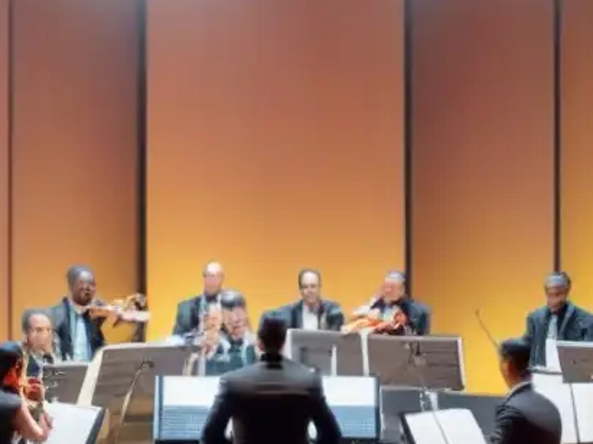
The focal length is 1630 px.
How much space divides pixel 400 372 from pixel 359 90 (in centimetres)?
326

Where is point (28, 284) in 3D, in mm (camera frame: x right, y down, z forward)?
(-1749, 409, 10621)

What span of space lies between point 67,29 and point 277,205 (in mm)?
1815

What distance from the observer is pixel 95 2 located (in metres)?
10.8

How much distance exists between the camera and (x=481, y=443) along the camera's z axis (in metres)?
6.10

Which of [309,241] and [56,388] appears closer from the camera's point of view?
[56,388]

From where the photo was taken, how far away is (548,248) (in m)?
10.6

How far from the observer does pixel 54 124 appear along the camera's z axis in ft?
35.3

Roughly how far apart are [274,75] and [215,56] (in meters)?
0.40

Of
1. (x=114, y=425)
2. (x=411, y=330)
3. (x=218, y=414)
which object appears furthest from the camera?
(x=411, y=330)

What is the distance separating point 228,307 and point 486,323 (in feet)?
8.67

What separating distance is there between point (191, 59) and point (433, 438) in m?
5.15

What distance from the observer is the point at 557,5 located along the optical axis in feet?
35.1

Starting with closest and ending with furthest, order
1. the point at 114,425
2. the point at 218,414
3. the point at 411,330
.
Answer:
the point at 218,414, the point at 114,425, the point at 411,330

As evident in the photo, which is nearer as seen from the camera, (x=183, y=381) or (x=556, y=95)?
(x=183, y=381)

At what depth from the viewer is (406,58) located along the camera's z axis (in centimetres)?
1073

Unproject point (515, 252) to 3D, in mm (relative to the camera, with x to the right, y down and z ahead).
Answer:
(1426, 202, 10611)

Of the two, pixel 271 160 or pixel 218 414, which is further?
pixel 271 160

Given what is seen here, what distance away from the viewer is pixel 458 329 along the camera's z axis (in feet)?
35.0

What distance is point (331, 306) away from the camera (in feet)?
30.8

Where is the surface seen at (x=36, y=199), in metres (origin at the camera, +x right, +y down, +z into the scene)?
(-1.70, -0.15, 10.70)

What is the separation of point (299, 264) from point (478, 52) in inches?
72.1

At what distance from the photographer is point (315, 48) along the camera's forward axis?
34.9 feet
